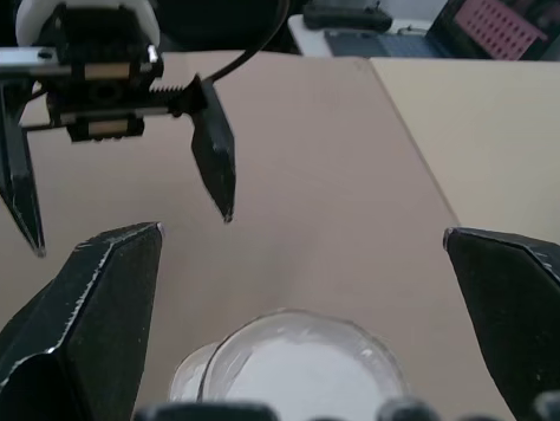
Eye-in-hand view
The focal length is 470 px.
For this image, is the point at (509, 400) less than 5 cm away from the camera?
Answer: No
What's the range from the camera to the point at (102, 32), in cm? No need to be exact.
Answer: Roughly 20 cm from the viewpoint.
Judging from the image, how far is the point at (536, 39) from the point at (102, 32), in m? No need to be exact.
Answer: The distance is about 0.82 m.
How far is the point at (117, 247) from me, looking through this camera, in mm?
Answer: Estimated at 76 mm.
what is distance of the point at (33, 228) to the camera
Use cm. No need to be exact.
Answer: I'd say 16 cm.
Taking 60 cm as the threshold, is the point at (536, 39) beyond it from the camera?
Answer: Yes
